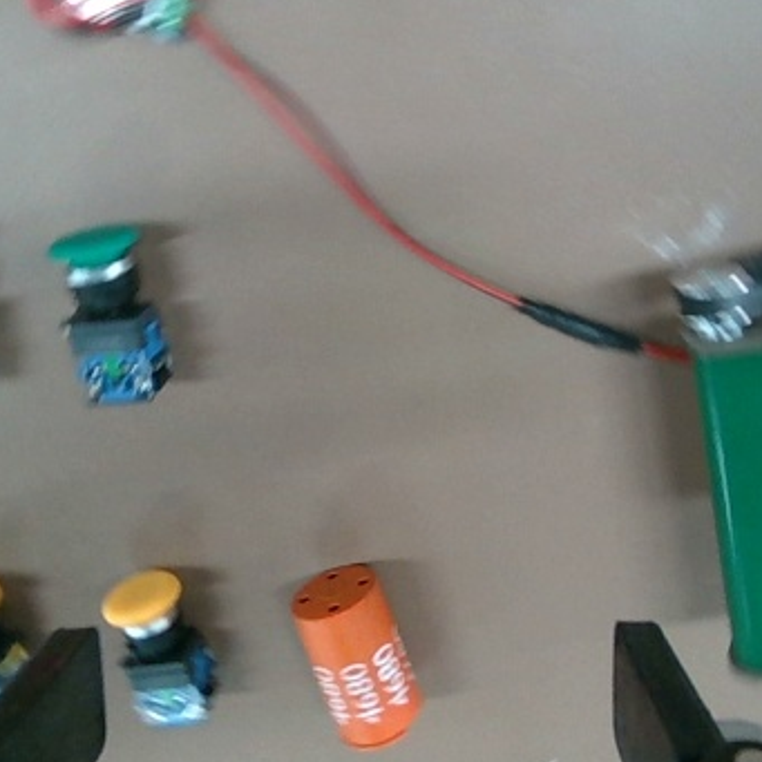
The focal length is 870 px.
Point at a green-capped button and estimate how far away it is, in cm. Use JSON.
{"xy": [90, 249], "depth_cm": 37.5}
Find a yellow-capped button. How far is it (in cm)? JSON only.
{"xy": [146, 597], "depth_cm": 43.8}
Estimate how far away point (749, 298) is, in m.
0.33
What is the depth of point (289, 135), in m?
0.39
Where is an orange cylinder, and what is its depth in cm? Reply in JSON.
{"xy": [345, 617], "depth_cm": 41.2}
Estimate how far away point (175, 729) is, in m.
0.49
